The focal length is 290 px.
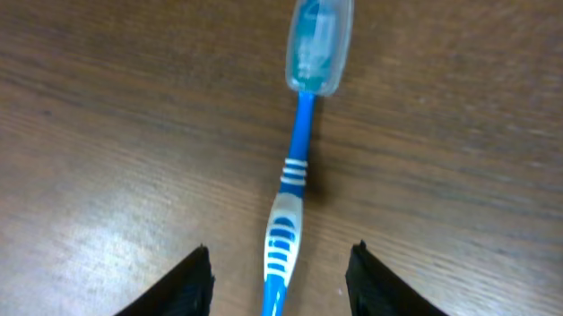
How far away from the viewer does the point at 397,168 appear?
0.363 ft

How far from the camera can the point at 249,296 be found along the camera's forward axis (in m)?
0.129

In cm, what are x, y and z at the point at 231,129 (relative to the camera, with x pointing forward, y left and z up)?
(12.1, 2.1, 1.2)

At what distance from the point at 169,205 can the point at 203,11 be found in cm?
8.4

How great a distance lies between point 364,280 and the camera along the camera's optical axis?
0.077m

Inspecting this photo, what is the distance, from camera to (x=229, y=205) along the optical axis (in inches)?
4.94

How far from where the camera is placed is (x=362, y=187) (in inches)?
4.49

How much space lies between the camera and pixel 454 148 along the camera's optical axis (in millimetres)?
106

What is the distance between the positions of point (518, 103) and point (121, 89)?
157 millimetres

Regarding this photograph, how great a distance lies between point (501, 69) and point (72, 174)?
18.5 centimetres

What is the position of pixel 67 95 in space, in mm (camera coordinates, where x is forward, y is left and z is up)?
(134, 99, 29)

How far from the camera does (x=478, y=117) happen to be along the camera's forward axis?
10.3cm

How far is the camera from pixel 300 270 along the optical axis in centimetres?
12.3

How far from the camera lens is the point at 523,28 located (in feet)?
0.320

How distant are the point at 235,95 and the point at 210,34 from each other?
1.05 inches

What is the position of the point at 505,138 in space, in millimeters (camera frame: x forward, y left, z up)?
(103, -80, 7)

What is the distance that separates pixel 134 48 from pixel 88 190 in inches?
2.77

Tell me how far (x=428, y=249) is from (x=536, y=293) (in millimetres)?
41

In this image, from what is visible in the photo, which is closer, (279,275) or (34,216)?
(279,275)

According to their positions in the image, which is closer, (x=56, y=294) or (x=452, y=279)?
(x=452, y=279)

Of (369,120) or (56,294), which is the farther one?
(56,294)
